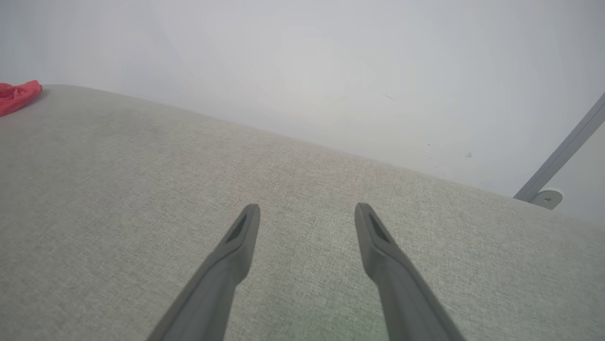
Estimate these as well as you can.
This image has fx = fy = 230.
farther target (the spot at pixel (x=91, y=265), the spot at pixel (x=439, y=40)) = the spot at pixel (x=439, y=40)
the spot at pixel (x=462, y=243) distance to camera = 191 mm
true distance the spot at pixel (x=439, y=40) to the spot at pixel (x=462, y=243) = 263 mm
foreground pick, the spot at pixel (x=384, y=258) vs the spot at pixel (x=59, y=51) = the spot at pixel (x=384, y=258)
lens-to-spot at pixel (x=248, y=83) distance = 452 mm
